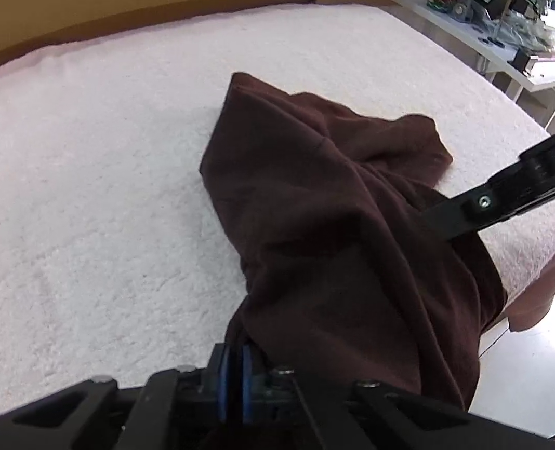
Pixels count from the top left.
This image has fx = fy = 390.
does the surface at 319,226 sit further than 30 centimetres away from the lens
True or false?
False.
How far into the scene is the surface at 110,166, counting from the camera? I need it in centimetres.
I'd say 23.7 centimetres.
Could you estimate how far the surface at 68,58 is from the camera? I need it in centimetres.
It's about 32.4 centimetres away.
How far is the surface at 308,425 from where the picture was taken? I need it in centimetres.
Looks like 7.3 centimetres.
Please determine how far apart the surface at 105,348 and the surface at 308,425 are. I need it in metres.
The distance is about 0.127 metres.
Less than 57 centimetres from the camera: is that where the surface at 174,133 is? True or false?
True.
